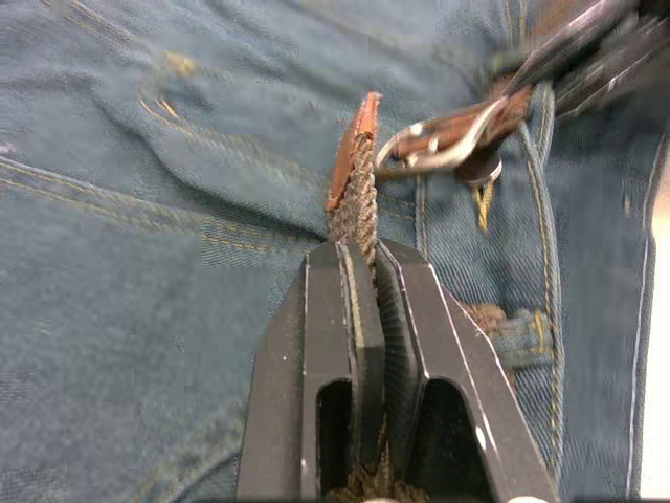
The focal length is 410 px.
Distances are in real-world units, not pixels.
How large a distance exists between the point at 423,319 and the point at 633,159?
5.84 inches

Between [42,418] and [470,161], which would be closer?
[42,418]

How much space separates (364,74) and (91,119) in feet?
0.390

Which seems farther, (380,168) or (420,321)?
(380,168)

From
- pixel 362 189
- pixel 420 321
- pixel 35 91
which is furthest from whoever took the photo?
pixel 35 91

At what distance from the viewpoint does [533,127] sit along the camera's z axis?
14.1 centimetres

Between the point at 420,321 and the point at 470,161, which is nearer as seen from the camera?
the point at 420,321

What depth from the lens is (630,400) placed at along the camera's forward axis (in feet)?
0.384

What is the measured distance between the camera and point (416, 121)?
0.559 ft

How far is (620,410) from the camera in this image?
0.377 ft

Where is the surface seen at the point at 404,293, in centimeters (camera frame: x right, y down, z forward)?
(1.2, 0.7, 6.9)

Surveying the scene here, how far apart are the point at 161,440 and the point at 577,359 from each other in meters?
0.117

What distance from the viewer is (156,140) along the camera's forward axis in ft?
0.527

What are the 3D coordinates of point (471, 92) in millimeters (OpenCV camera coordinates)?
(62, -69, 182)

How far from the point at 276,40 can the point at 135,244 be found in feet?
0.410

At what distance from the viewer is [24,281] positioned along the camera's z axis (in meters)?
0.132

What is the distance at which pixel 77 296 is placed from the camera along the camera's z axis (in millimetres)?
130

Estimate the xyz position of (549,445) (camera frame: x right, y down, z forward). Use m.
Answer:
(0.055, 0.050, 0.104)

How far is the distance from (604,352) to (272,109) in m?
0.146

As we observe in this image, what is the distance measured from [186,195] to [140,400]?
71mm

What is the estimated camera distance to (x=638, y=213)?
15.0cm

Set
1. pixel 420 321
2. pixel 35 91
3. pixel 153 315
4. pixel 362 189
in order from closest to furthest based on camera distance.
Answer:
pixel 420 321
pixel 362 189
pixel 153 315
pixel 35 91

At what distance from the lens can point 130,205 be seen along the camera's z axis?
14.7 centimetres
